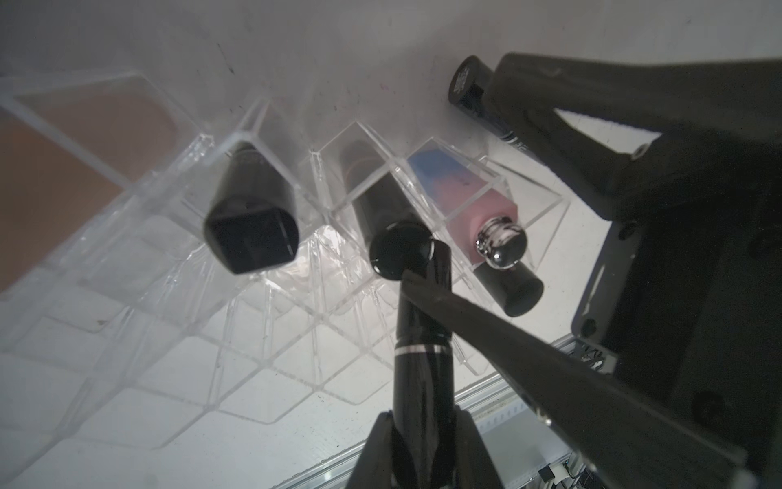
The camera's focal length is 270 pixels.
Please find the distance between the small black tube @ (425, 447) and the gripper's fingertips.
~1.9cm
